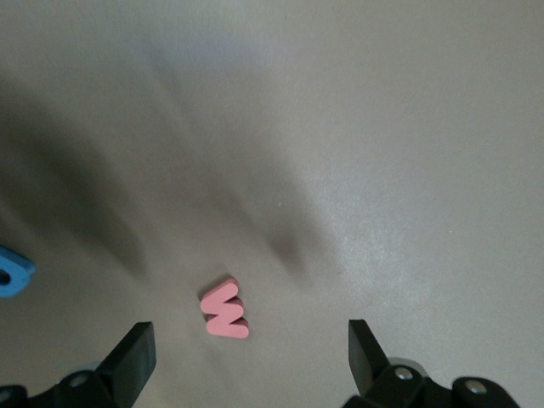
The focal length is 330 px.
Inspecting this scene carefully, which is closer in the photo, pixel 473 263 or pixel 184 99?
pixel 184 99

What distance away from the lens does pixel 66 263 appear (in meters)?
0.191

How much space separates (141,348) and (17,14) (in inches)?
6.96

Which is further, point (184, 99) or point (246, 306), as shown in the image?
point (246, 306)

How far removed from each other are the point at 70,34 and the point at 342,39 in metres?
0.142

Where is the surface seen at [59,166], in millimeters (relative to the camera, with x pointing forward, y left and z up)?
(181, 119, 22)

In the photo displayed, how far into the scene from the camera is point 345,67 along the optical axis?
6.99 inches

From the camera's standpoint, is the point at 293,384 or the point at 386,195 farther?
the point at 293,384

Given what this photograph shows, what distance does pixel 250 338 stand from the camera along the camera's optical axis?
0.204 meters

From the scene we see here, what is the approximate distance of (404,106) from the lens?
18.2 centimetres

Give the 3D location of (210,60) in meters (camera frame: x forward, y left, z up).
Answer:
(0.174, 0.034, 0.077)

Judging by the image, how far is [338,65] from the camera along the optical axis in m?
0.177

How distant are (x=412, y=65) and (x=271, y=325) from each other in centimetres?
17.2

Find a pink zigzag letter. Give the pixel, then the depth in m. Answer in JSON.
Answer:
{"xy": [225, 312], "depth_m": 0.192}

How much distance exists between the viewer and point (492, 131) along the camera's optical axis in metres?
0.187

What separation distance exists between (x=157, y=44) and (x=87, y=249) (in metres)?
0.121

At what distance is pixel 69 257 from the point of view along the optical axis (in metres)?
0.190

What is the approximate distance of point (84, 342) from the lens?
0.200 meters
